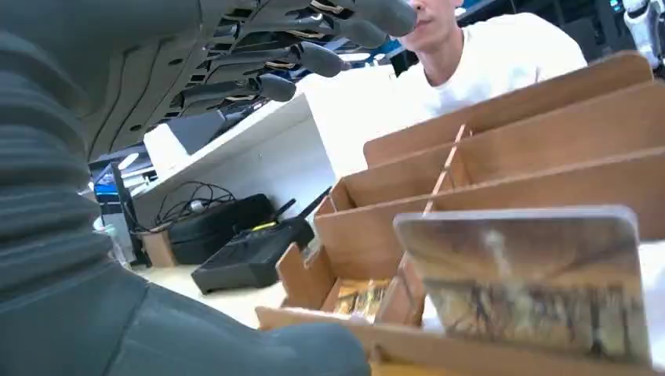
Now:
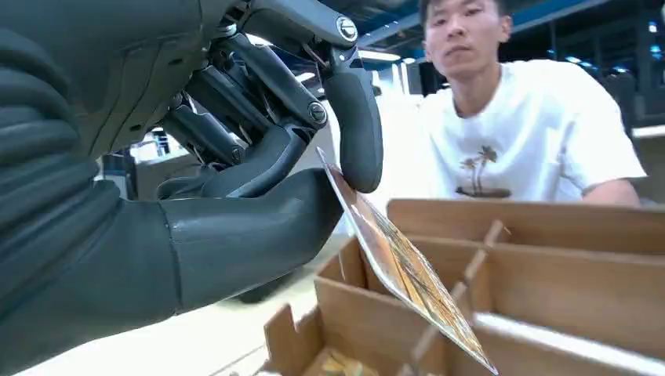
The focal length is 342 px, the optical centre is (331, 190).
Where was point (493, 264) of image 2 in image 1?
[465, 153]
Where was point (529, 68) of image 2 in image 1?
[489, 26]
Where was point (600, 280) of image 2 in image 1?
[554, 137]
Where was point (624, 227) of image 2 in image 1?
[567, 91]
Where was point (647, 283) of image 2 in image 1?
[591, 125]
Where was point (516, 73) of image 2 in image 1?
[476, 32]
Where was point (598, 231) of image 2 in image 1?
[548, 102]
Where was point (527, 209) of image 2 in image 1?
[486, 105]
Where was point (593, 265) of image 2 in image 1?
[545, 125]
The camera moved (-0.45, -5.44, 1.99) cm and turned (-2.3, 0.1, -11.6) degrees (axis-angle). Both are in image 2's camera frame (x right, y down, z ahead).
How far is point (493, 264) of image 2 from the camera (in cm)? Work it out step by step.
In image 1: (465, 153)
Lens distortion: small
Corrected for the turn = (465, 153) rotated by (2.3, -0.1, 11.6) degrees = (471, 167)
Shift in y = 167 - 264 = -97 px
Pixels from centre = 167 - 190 = -23 px
Depth = (focal length * move down - pixels from centre * move ahead) / shift = (342 * (-5.44) - (-23) * 1.99) / (-97) = (-1860.48 - (-45.77)) / (-97) = -1814.71 / (-97) = 18.7 cm
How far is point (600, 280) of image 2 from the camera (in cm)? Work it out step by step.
In image 1: (554, 137)
Lens distortion: small
Corrected for the turn = (554, 137) rotated by (2.3, -0.1, 11.6) degrees = (562, 169)
Shift in y = 169 - 280 = -111 px
Pixels from centre = 169 - 190 = -21 px
Depth = (focal length * move down - pixels from centre * move ahead) / shift = (342 * (-5.44) - (-21) * 1.99) / (-111) = (-1860.48 - (-41.79)) / (-111) = -1818.69 / (-111) = 16.4 cm
